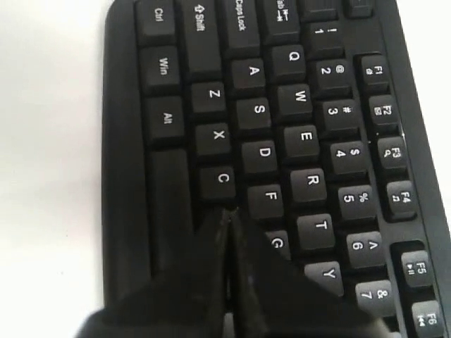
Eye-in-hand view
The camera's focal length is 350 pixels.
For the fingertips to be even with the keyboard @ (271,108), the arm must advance 5 cm.
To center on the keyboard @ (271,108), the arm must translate right.
